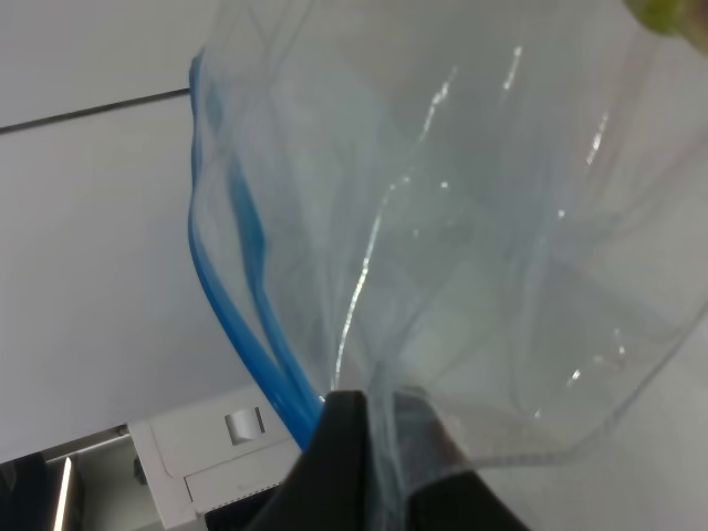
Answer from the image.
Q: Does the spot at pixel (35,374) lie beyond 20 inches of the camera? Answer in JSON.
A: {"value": true}
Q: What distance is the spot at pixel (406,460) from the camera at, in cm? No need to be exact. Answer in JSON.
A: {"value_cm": 9}
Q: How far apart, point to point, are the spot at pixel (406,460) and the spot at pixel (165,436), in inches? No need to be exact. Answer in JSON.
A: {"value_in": 53}
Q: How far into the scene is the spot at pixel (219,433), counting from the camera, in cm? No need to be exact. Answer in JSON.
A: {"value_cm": 138}
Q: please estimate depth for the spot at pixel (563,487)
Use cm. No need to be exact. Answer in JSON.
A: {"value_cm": 36}
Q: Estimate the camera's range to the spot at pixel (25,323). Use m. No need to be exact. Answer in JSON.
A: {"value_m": 0.77}
